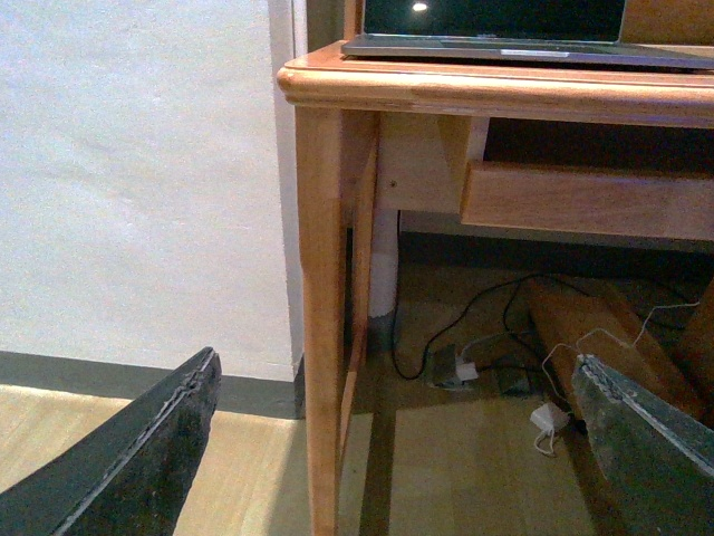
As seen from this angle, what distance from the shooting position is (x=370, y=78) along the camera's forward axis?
0.30 meters

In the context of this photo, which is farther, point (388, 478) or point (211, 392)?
point (388, 478)

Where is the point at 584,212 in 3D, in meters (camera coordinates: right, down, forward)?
(0.171, -0.046, 0.332)

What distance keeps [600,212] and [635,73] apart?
0.10 m

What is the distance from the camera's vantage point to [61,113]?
0.64 m

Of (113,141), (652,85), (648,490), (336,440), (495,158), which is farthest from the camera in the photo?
(113,141)

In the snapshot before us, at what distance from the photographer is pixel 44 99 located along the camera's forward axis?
632mm

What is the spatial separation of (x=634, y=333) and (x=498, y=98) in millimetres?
979

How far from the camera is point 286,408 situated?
906 millimetres

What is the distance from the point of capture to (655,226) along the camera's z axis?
33.2 cm

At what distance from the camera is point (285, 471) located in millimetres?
823

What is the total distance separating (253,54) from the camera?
0.57m

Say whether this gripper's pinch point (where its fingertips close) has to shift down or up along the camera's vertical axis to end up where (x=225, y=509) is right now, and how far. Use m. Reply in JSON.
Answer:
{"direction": "down", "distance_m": 0.384}

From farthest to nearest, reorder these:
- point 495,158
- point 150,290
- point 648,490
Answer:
point 150,290
point 495,158
point 648,490

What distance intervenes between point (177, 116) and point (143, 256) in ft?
0.84

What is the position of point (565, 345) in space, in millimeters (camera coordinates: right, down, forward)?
(475, 162, 1011)

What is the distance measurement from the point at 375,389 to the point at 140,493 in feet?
3.11

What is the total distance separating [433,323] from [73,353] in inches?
32.99

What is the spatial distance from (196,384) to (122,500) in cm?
2.4

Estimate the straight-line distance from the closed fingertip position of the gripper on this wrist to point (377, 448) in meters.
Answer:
0.82

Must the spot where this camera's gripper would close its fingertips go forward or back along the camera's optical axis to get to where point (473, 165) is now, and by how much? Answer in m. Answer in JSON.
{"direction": "forward", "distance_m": 0.230}

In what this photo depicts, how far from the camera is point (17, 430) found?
87.0 centimetres

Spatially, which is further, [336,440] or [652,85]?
[336,440]

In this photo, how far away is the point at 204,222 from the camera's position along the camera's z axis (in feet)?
2.32

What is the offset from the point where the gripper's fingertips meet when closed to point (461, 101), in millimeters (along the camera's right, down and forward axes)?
(61, -137, 195)

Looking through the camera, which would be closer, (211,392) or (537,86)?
(211,392)

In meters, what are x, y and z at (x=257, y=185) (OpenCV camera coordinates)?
(-0.149, -0.132, 0.667)
